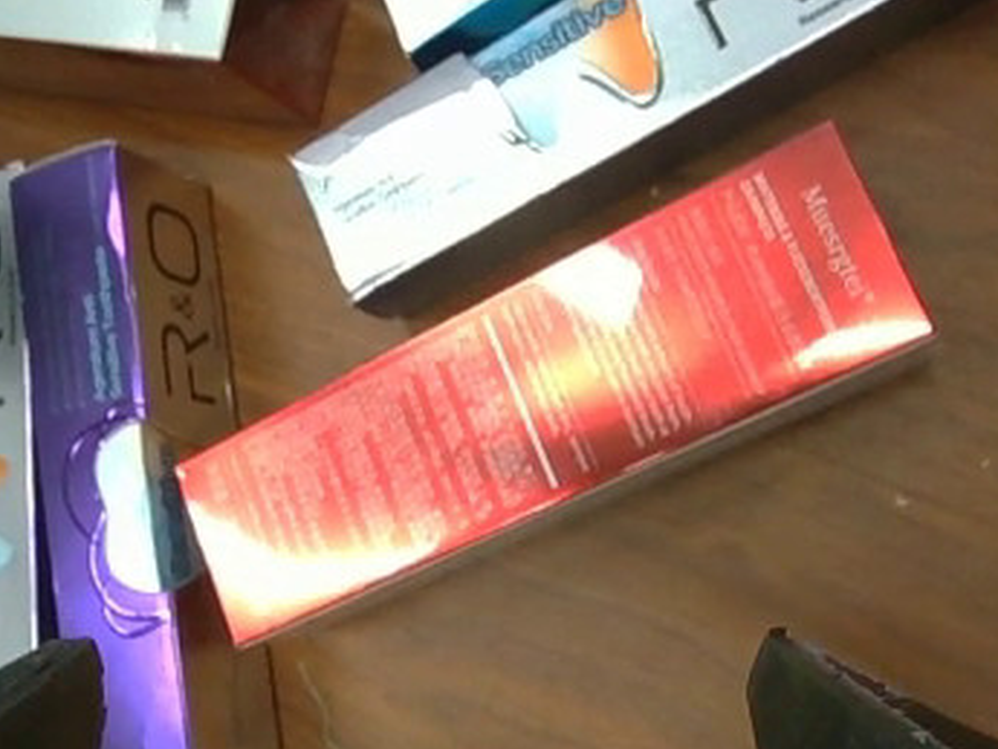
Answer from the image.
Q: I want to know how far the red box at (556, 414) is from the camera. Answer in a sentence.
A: Looking through the camera, the red box is about 0.28 meters away.
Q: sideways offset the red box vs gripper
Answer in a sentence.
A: The arm's lateral step to align the jaws with the red box is 0.03 meters to the right.
